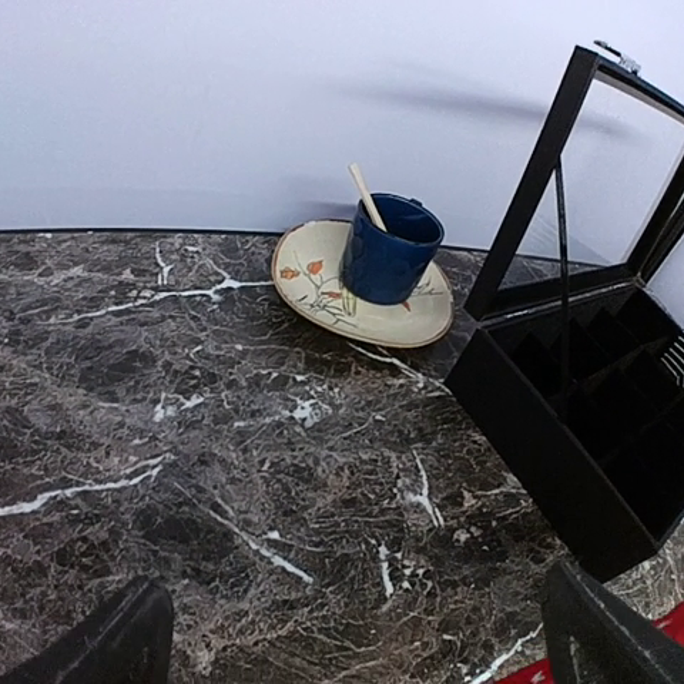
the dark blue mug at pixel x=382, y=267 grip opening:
0.081 metres
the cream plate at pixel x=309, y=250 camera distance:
0.526 metres
